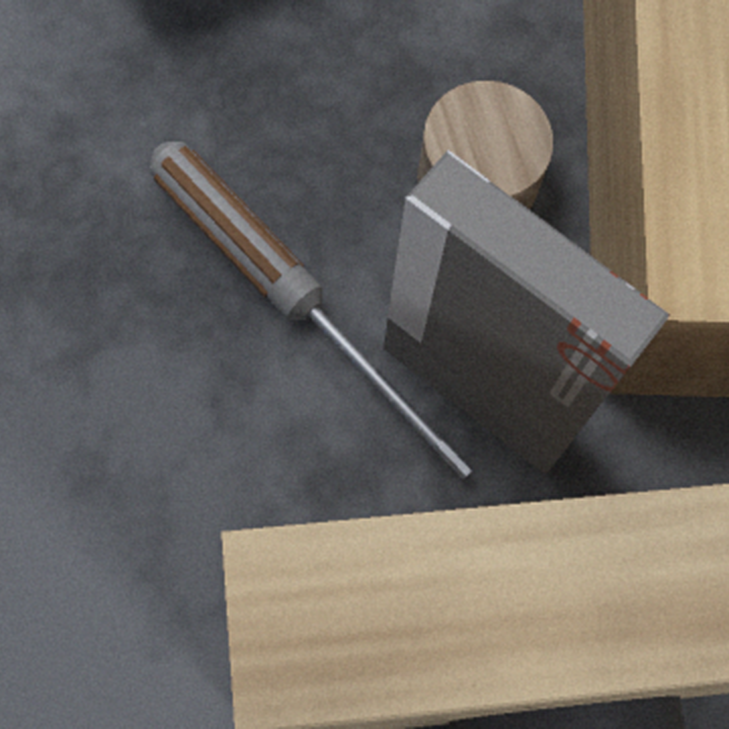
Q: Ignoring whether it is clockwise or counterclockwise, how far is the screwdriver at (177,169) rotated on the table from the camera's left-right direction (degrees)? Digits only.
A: 48
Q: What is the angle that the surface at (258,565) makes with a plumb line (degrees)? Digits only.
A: 90
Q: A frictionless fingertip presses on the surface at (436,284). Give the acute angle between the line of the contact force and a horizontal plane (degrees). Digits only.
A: 0
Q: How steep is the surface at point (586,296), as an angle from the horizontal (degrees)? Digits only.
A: 0
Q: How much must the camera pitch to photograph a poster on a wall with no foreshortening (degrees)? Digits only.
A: 73
